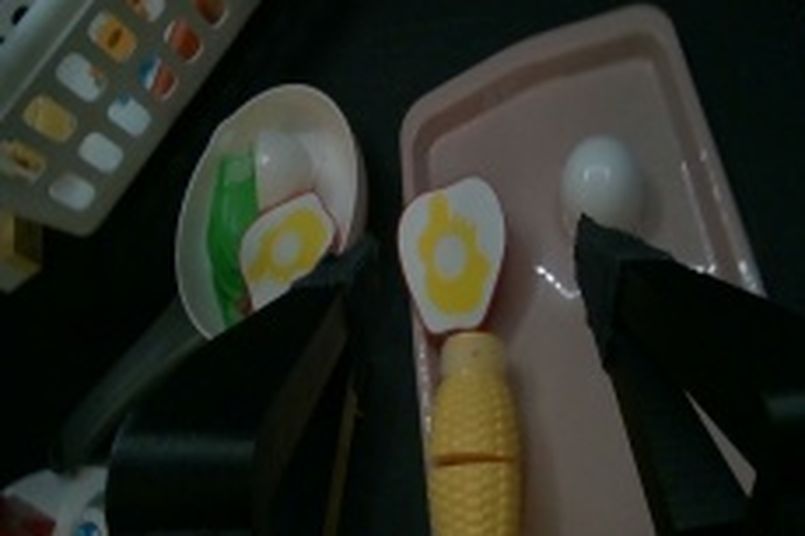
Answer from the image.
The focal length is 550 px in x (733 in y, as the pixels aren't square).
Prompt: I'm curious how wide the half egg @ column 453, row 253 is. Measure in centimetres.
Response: Best guess: 4.9 centimetres.

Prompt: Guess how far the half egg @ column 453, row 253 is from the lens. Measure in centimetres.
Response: It's about 26.3 centimetres away.

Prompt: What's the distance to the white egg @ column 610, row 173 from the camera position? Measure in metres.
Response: That's 0.242 metres.

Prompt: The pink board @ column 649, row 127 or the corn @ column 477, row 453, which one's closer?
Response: The corn, by the look of it.

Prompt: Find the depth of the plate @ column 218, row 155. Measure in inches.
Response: It's about 13.1 inches away.

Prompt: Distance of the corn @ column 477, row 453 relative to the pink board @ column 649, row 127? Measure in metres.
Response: About 0.142 metres.

